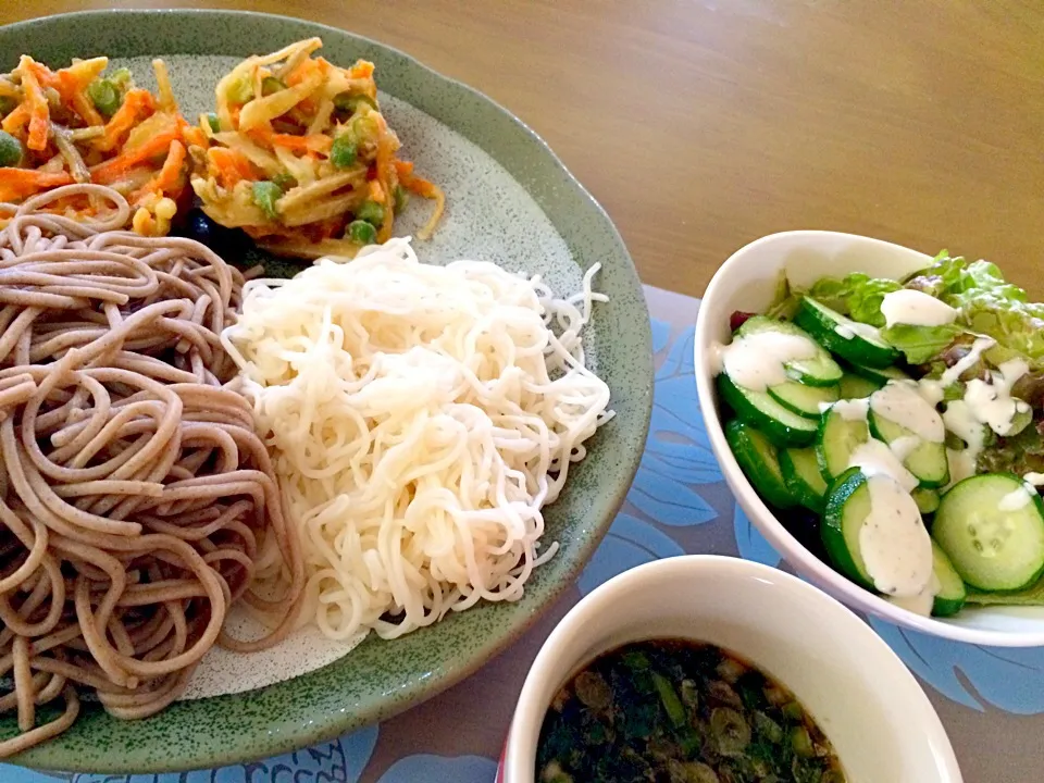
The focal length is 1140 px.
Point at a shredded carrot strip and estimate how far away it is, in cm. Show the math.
Location: (35, 106)
Opposite edges: (26, 54), (41, 150)
Size in the image = √((41 − 26)² + (150 − 54)²) = 97 px
Actual size ≈ 3.2 cm
Depth = focal length × actual size / size in the image = 1140 × 3.2 / 97 = 37.6 cm
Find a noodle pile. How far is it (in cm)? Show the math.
Location: (414, 429)
Opposite edges: (405, 239), (424, 624)
Size in the image = √((424 − 405)² + (624 − 239)²) = 385 px
Actual size ≈ 11.3 cm
Depth = focal length × actual size / size in the image = 1140 × 11.3 / 385 = 33.5 cm
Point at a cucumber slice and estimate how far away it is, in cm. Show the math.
Location: (847, 525)
Opposite edges: (846, 471), (848, 578)
Size in the image = √((848 − 846)² + (578 − 471)²) = 107 px
Actual size ≈ 2.9 cm
Depth = focal length × actual size / size in the image = 1140 × 2.9 / 107 = 30.9 cm
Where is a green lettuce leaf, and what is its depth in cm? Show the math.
Location: (855, 296)
Opposite edges: (809, 290), (898, 289)
Size in the image = √((898 − 809)² + (290 − 289)²) = 89 px
Actual size ≈ 2.8 cm
Depth = focal length × actual size / size in the image = 1140 × 2.8 / 89 = 35.9 cm
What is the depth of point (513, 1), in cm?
48.3
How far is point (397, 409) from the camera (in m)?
0.333
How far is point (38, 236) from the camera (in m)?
0.346
